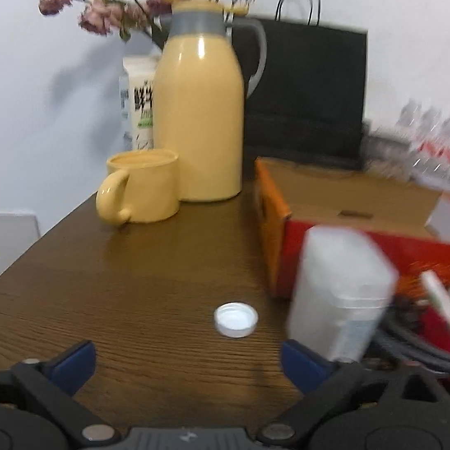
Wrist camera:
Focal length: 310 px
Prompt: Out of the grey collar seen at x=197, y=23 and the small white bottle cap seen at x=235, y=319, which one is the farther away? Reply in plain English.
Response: It would be the grey collar.

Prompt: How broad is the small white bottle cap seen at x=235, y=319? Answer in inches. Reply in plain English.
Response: It's about 1.3 inches across.

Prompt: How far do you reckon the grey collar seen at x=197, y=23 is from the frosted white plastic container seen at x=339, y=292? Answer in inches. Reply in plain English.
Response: Close to 16.1 inches.

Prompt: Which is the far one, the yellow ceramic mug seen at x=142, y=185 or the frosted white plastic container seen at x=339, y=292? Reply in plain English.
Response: The yellow ceramic mug is further away.

